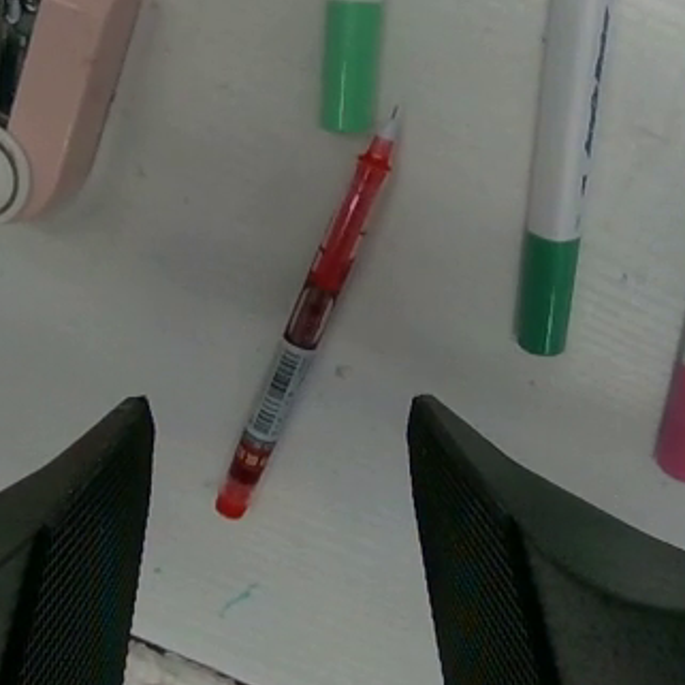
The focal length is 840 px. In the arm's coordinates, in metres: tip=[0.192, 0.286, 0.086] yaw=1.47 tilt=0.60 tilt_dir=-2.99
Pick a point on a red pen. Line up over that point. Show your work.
Red pen: at (331, 265)
Spot straight below the gripper: (330, 291)
Offset right in the image ≈ 0.000 m
Offset up in the image ≈ 0.007 m
Image right, in the arm's axes = (cos(yaw), sin(yaw)) = (cos(1.47), sin(1.47)) = (0.101, 0.995)
Image up, in the arm's axes = (-sin(yaw), cos(yaw)) = (-0.995, 0.101)
Move = offset right × image right + offset up × image up = 0.000 × (0.101, 0.995) + 0.007 × (-0.995, 0.101) = (-0.007, 0.001) m
Goal = tip + move = (0.192, 0.286) + (-0.007, 0.001) = (0.185, 0.287) m
Length of the move = √((-0.007)² + 0.001²) = 0.007 m
Lined up already (within 0.02 m)? 0.007 < 0.02, so yes
